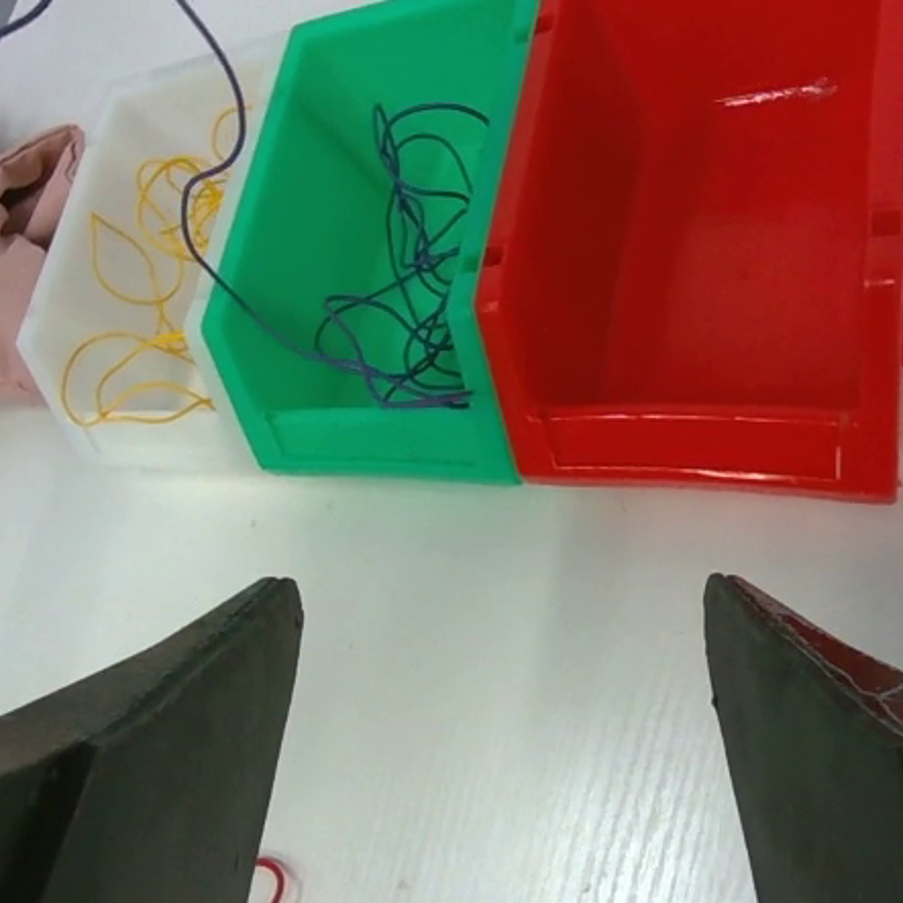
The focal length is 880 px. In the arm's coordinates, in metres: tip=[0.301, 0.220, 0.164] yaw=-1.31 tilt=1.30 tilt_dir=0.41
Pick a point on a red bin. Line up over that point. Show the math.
Red bin: at (698, 304)
Where the gripper would land: (730, 707)
Offset right in the image ≈ 0.003 m
Offset up in the image ≈ 0.145 m
Image right, in the arm's axes = (cos(yaw), sin(yaw)) = (cos(-1.31), sin(-1.31)) = (0.258, -0.966)
Image up, in the arm's axes = (-sin(yaw), cos(yaw)) = (0.966, 0.258)
Move = offset right × image right + offset up × image up = 0.003 × (0.258, -0.966) + 0.145 × (0.966, 0.258) = (0.141, 0.035) m
New position = tip + move = (0.301, 0.220) + (0.141, 0.035) = (0.442, 0.255) m
Length of the move = √(0.141² + 0.035²) = 0.145 m
Lined up to begin with (within 0.02 m)? 0.145 ≥ 0.02, so no
